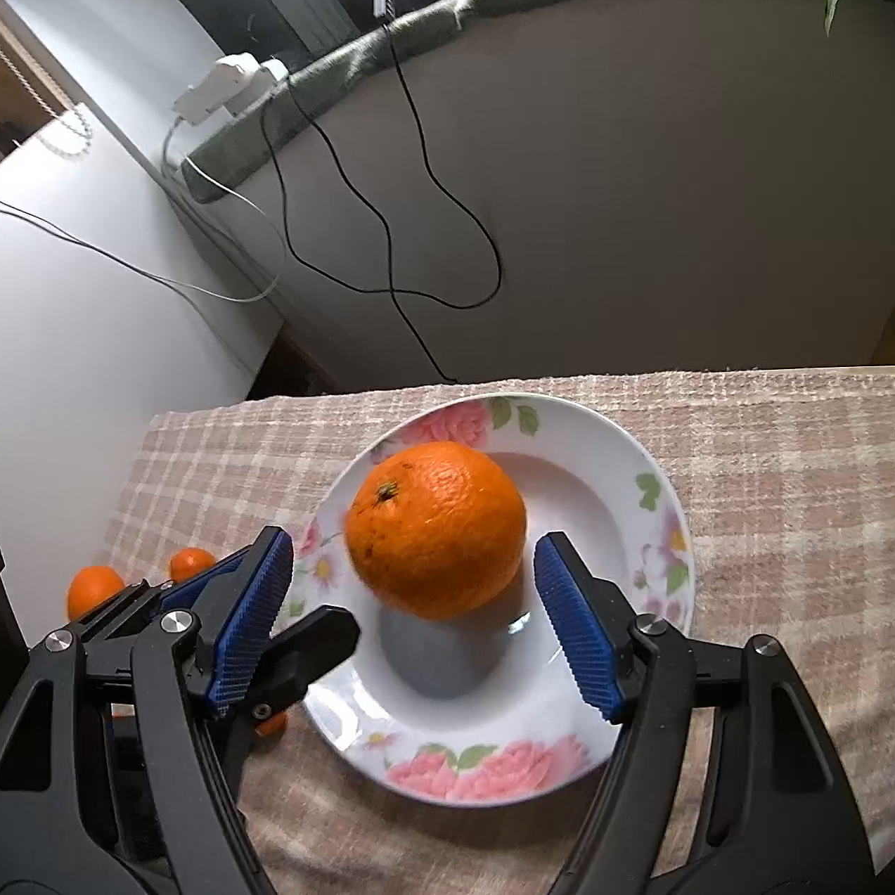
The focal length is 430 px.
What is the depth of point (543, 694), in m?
0.14
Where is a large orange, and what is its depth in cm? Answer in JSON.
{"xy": [436, 522], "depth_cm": 14.9}
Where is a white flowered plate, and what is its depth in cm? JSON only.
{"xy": [463, 712], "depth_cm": 15.3}
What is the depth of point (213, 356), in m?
0.60
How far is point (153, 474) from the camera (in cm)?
40.7
